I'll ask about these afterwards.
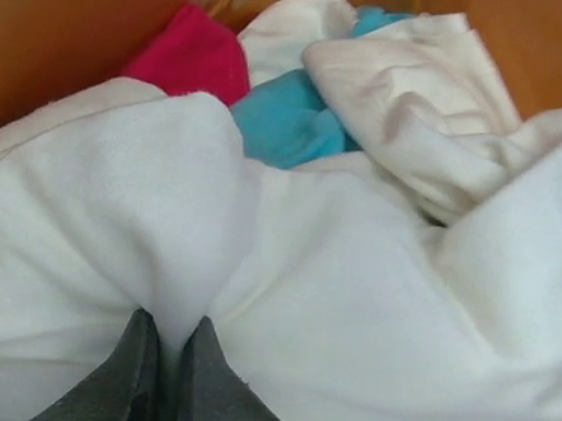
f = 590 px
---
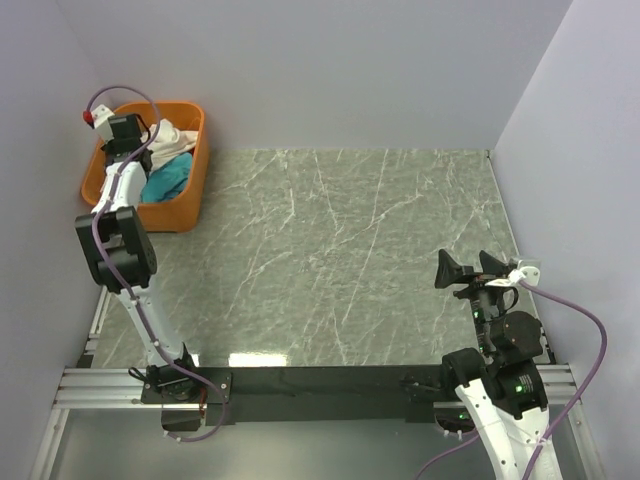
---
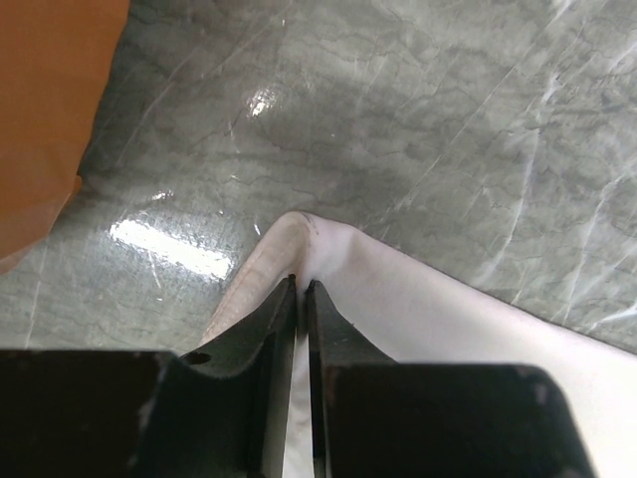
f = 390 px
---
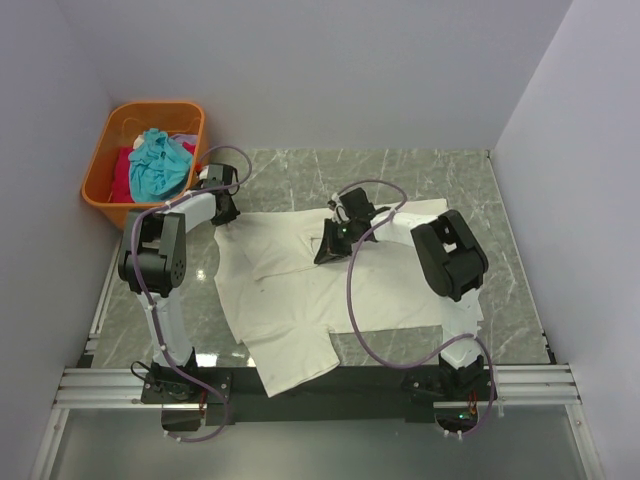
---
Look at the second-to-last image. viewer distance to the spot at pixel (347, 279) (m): 0.151
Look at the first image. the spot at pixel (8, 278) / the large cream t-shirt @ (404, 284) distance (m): 0.107
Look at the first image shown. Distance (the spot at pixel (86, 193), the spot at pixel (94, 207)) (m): 0.004
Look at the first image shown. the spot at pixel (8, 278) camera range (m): 0.137
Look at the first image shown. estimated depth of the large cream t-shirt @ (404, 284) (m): 0.173
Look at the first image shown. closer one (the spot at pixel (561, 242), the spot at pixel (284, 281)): spot at pixel (284, 281)
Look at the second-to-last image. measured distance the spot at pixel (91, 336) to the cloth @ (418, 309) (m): 0.131
